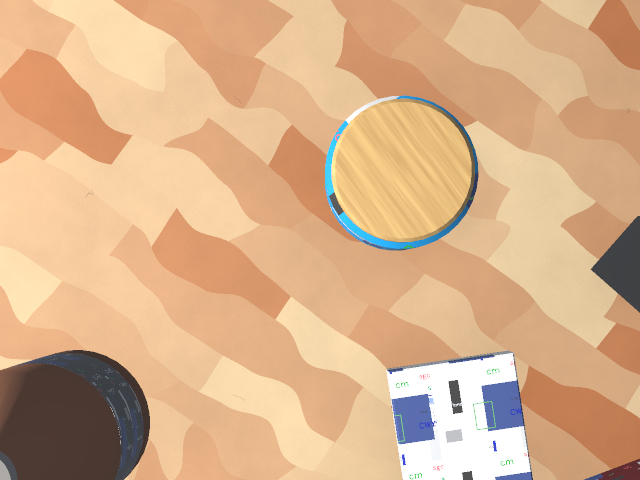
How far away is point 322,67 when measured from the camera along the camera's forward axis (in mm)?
1066

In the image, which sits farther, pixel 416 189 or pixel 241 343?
pixel 241 343

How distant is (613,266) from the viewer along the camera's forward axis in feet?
3.367

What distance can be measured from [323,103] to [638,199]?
19.8 centimetres

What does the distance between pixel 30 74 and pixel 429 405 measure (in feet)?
1.020

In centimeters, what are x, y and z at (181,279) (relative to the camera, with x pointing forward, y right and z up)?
(106.4, -8.3, -2.4)

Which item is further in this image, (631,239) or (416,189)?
(631,239)

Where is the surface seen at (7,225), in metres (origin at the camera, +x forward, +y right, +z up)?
(1.065, -0.188, 0.009)

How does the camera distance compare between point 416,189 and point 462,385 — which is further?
point 462,385

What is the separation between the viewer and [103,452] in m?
0.837

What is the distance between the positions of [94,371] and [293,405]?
0.501ft

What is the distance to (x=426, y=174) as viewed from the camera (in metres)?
0.956

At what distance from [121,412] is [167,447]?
0.130 meters

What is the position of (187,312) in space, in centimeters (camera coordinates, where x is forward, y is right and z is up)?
(106.4, -8.0, -4.4)

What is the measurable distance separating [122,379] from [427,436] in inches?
7.10

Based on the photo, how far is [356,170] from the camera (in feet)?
3.137

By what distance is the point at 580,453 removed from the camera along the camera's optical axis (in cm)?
106.2

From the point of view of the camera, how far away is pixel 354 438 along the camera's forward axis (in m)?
1.062

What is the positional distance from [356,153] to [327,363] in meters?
0.162

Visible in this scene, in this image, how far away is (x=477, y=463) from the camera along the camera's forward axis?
3.385 ft

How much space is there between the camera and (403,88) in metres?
1.066
